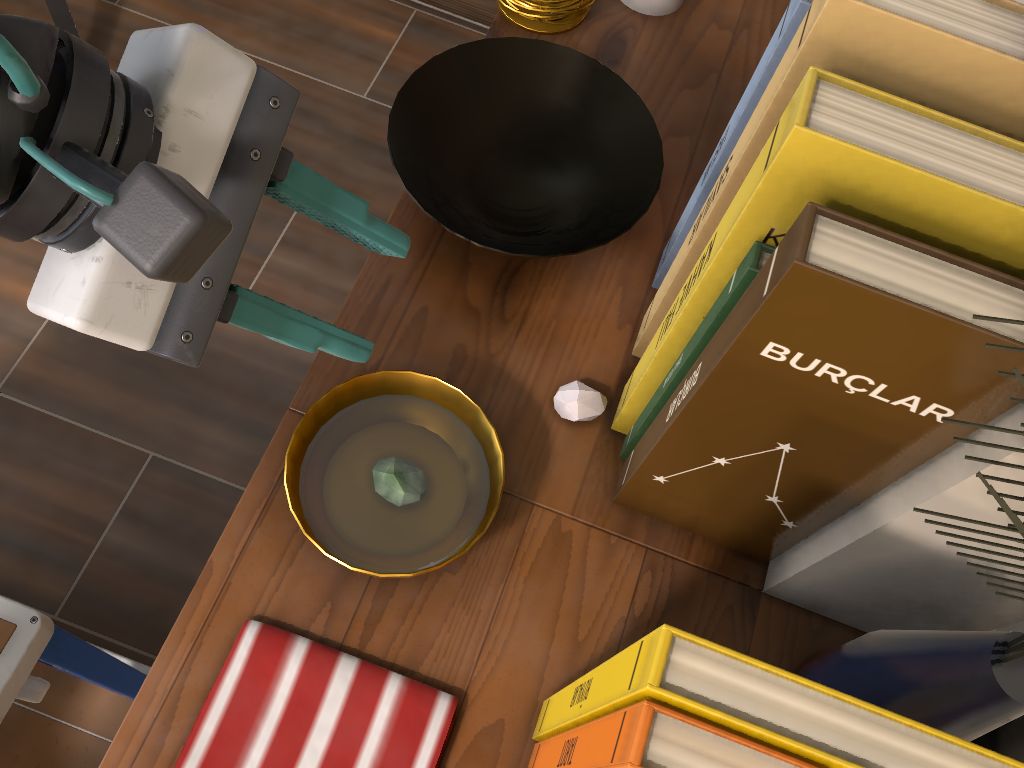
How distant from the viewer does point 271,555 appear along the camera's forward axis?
61.4 cm

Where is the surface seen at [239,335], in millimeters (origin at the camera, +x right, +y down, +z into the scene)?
(-517, -92, 1670)

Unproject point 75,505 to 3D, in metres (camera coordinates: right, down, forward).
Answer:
(-0.741, 0.206, 1.495)

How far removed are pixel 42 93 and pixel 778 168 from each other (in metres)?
0.300

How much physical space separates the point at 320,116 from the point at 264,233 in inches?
12.83

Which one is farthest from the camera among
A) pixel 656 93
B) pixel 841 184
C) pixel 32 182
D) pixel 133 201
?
pixel 656 93

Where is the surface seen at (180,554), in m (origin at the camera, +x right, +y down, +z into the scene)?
(-0.558, 0.287, 1.483)

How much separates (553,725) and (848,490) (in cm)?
22.2

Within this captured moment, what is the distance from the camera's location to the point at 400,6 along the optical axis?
209.2cm

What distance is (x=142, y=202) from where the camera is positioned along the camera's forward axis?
0.233 m

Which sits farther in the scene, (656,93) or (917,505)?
(656,93)

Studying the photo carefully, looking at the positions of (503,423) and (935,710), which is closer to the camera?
(935,710)

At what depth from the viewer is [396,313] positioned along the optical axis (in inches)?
27.93

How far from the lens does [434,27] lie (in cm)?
207.7

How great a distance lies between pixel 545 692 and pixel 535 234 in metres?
0.363

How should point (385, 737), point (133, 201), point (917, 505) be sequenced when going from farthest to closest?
point (385, 737), point (917, 505), point (133, 201)

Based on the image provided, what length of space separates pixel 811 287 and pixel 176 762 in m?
0.471

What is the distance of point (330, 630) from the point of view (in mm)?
598

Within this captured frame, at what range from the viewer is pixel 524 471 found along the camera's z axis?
666 millimetres

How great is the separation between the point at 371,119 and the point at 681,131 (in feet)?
4.083

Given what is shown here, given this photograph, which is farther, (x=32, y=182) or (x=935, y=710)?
(x=935, y=710)

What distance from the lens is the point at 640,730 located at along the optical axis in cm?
33.3

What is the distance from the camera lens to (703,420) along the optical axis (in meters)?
0.510
